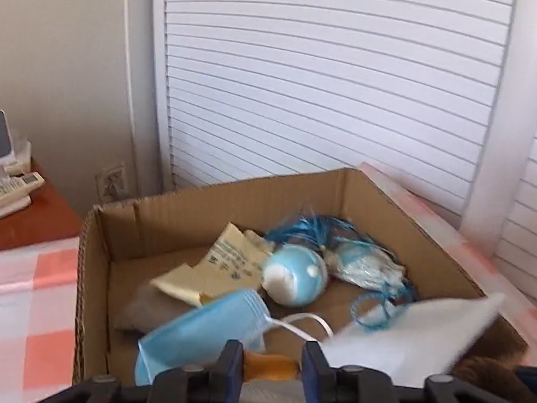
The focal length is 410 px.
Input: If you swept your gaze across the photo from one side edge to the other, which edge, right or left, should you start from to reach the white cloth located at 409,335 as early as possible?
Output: right
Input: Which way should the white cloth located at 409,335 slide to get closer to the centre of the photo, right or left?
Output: left
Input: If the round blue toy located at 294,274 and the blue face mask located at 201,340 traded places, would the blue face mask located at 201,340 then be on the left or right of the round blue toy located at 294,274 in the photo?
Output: right
